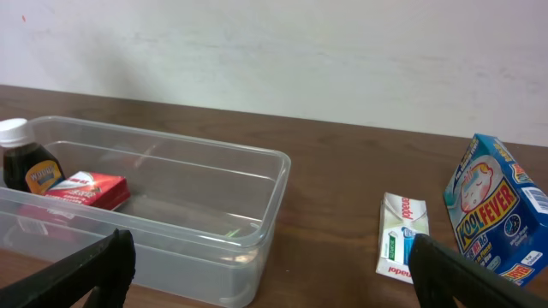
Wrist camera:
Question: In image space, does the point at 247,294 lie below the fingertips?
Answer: yes

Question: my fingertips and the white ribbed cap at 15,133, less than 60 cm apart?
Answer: yes

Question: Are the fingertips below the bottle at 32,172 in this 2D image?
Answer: yes

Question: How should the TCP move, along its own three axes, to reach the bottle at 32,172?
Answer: left by 25.9 cm, then down by 7.2 cm, then forward by 18.8 cm

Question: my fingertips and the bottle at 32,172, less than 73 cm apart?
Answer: yes

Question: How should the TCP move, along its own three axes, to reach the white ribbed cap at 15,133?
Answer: left by 26.1 cm, then down by 2.7 cm, then forward by 18.9 cm

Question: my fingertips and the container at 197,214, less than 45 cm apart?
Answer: yes

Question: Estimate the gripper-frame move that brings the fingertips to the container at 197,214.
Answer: left by 9.4 cm, then down by 14.3 cm, then forward by 21.1 cm

